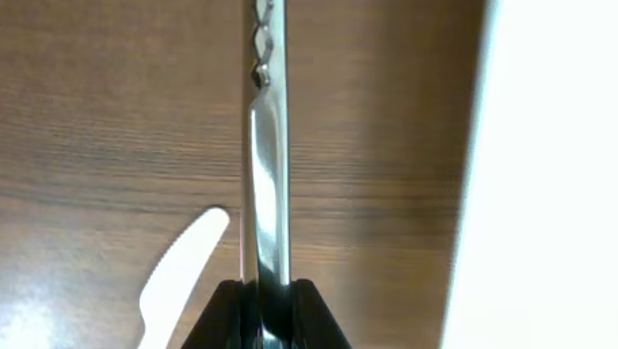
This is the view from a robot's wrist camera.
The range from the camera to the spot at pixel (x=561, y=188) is 24.5 centimeters.
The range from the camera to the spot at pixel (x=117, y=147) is 21.9 centimeters.
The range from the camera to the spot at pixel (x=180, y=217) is 23.2 centimeters.
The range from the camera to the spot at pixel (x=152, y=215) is 23.1 centimeters.
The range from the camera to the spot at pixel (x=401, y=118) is 22.9 centimeters.
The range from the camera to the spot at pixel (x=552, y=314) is 26.8 centimeters.
